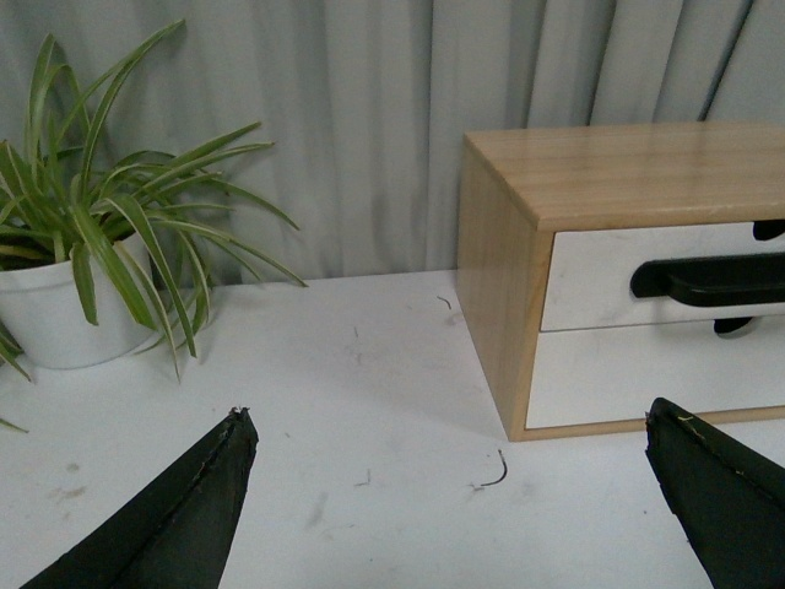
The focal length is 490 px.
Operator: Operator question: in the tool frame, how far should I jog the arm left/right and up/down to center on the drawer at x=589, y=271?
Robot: 12.7 centimetres right, 8.0 centimetres down
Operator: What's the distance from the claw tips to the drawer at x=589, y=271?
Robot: 26.8 centimetres
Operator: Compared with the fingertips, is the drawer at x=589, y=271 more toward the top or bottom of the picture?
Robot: top
